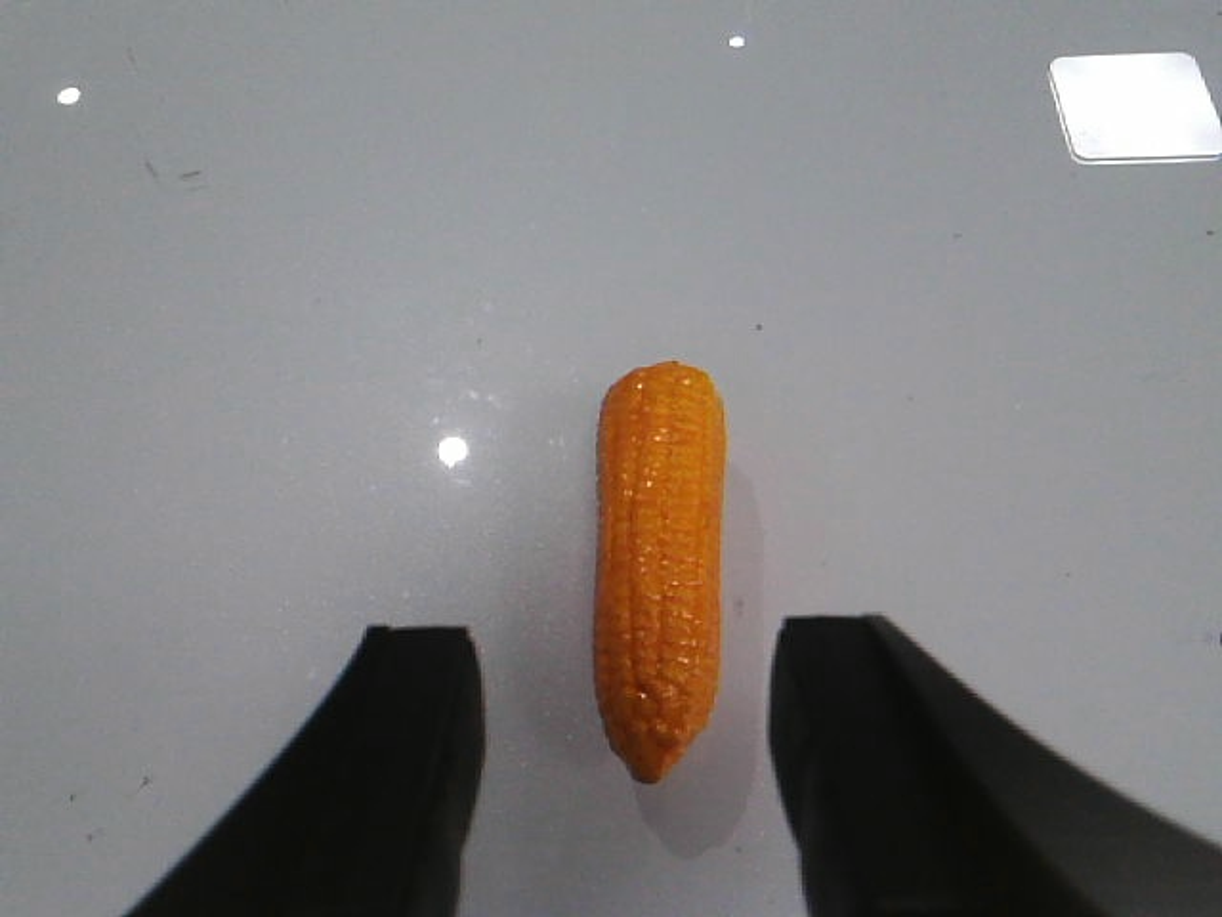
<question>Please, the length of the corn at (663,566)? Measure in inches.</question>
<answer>5.0</answer>
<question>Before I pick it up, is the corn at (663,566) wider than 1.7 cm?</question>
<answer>Yes.</answer>
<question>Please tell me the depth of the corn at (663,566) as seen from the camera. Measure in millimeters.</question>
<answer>271</answer>
